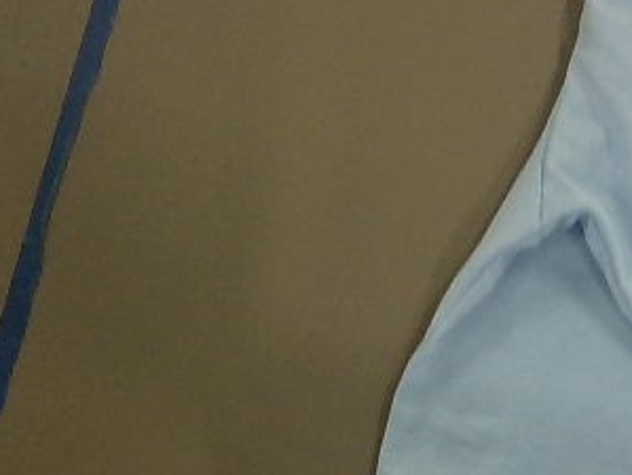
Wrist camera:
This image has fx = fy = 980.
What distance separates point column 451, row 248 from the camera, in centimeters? 33.9 cm.
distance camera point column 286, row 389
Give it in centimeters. 33.3 cm.
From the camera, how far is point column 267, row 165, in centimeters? 35.0 cm.
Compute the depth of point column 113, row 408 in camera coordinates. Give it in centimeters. 33.6 cm.
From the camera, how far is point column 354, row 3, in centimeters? 36.3 cm.
